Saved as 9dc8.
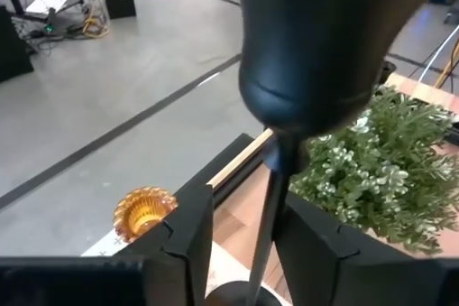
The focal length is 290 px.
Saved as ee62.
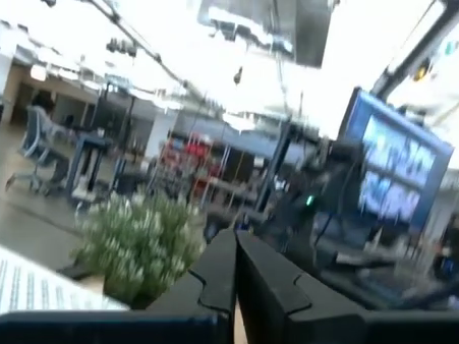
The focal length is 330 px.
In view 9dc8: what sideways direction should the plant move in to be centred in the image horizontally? Left
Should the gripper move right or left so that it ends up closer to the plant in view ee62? Left
